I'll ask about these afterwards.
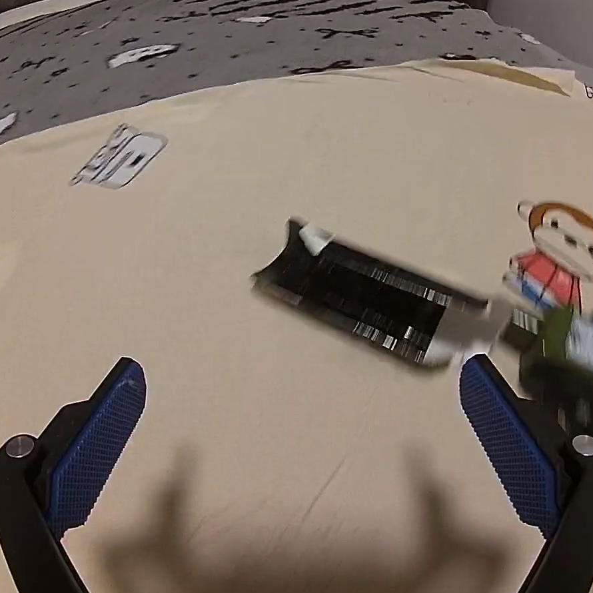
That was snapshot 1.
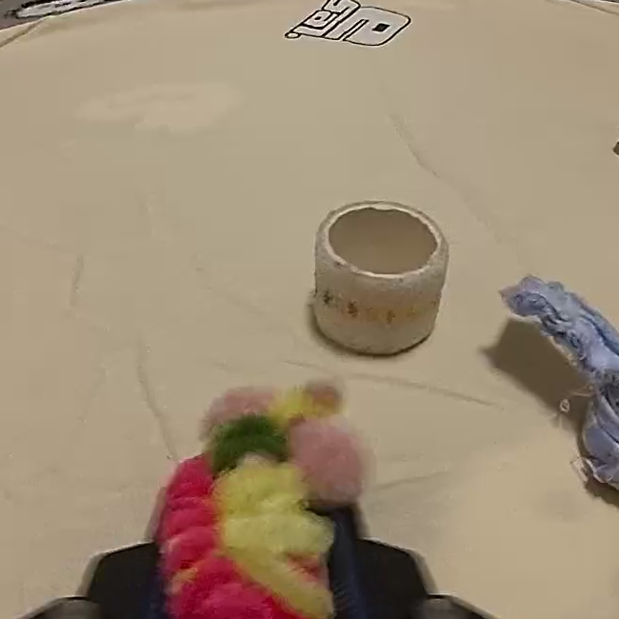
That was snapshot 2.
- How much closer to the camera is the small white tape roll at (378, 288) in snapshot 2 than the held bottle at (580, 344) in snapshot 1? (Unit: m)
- 0.04 metres
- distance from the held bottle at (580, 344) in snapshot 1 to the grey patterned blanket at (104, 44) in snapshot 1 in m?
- 0.67 metres
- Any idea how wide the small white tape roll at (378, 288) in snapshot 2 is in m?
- 0.03 metres
